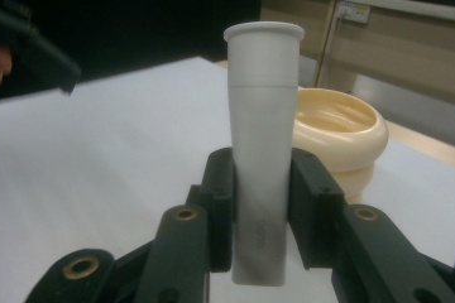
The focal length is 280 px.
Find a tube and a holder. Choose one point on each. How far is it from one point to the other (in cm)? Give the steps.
Tube: pixel (262, 152), depth ≈ 8.8 cm
Holder: pixel (340, 134), depth ≈ 20.4 cm
Gap in the image plane ≈ 7.1 cm
Depth gap = 20.4 - 8.8 = 11.6 cm
Distance = sqrt(gap in the image plane^2 + depth gap^2) = sqrt(7.1^2 + 11.6^2) = 13.6 cm
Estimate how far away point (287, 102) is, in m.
0.087
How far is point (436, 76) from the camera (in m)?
1.332
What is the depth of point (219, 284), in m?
0.208
